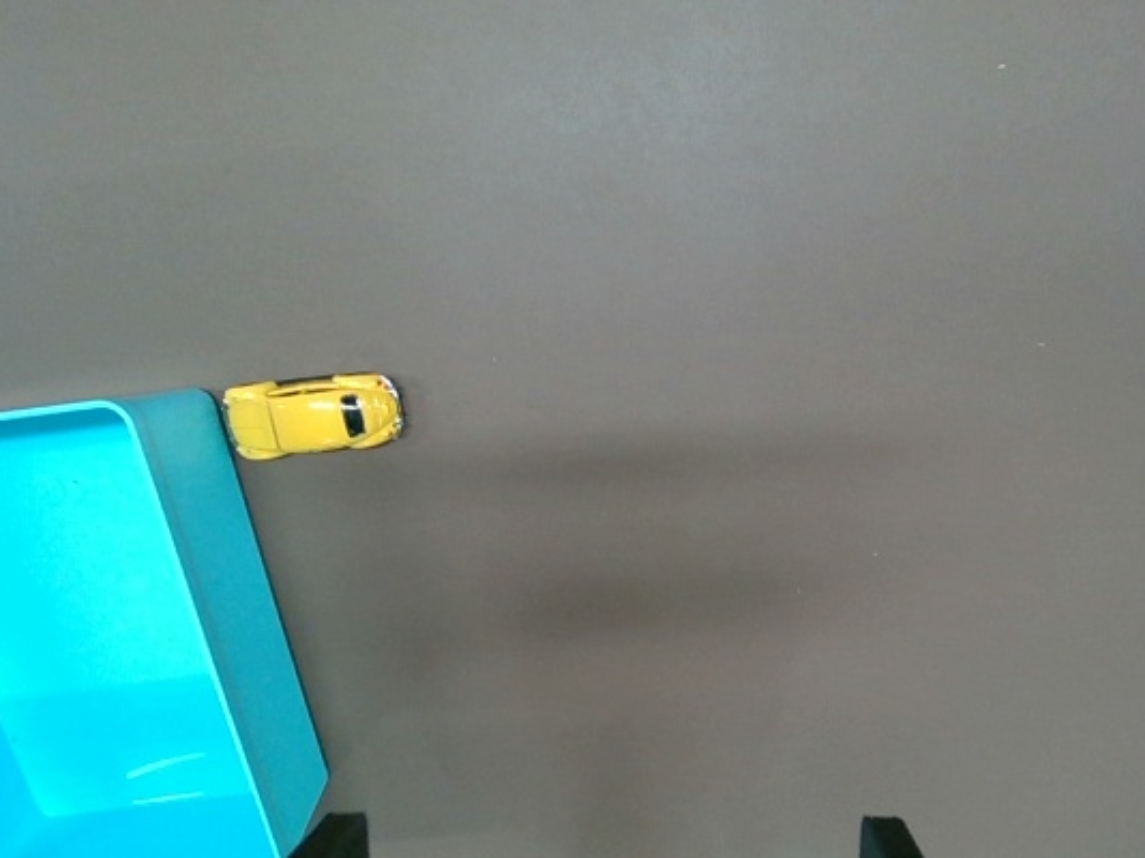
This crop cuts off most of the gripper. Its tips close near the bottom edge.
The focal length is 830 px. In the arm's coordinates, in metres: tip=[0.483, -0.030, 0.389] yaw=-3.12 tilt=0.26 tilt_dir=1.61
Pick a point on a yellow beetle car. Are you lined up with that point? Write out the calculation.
Yellow beetle car: pixel (344, 412)
Where the gripper would land: (651, 408)
Gap right in the picture ≈ -0.189 m
Gap up in the picture ≈ 0.008 m
Picture right, in the arm's axes = (cos(yaw), sin(yaw)) = (cos(-3.12), sin(-3.12)) = (-1.000, -0.022)
Picture up, in the arm's axes = (-sin(yaw), cos(yaw)) = (0.022, -1.000)
Move = gap right × picture right + gap up × picture up = -0.189 × (-1.000, -0.022) + 0.008 × (0.022, -1.000) = (0.189, -0.004) m
Target = tip + move = (0.483, -0.030) + (0.189, -0.004) = (0.672, -0.034) m
Length of the move = √(0.189² + (-0.004)²) = 0.189 m
Lined up (within 0.02 m)? 0.189 ≥ 0.02, so no
